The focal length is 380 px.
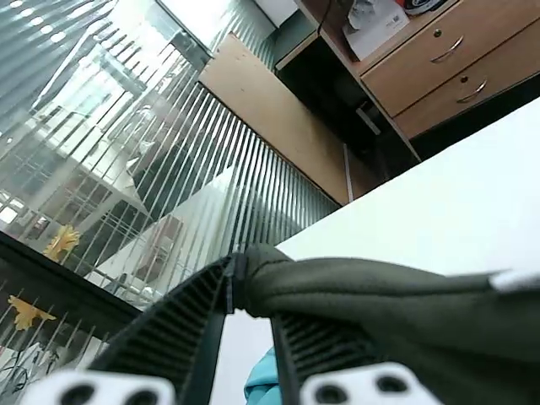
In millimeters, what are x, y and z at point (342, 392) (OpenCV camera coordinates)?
(13, 35, 70)

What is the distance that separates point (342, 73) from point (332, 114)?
0.237 metres

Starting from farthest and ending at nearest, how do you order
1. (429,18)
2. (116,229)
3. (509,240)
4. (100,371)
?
(429,18) > (116,229) > (509,240) > (100,371)

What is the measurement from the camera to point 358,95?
7.323 ft

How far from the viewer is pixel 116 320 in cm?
60.2

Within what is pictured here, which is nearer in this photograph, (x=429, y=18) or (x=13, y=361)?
(x=13, y=361)

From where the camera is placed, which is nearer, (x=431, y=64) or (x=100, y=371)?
(x=100, y=371)

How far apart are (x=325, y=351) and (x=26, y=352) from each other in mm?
622

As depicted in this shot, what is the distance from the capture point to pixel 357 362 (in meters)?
0.082

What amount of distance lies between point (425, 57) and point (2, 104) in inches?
50.85

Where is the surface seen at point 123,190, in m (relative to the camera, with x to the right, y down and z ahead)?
(-0.402, -0.035, 1.052)

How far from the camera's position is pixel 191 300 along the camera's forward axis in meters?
0.103

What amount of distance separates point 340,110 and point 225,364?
1949 millimetres

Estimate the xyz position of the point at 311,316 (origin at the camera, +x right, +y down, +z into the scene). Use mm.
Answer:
(11, 29, 97)

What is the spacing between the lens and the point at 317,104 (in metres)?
2.248

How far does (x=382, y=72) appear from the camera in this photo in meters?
1.419

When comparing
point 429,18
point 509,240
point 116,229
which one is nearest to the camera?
point 509,240

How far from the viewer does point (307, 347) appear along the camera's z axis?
0.286ft

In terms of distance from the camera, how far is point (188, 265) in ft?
3.310

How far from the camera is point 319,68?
2.187 m

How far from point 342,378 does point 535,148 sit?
0.528m

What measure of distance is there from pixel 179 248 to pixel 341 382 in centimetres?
98.5

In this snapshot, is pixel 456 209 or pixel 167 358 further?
pixel 456 209
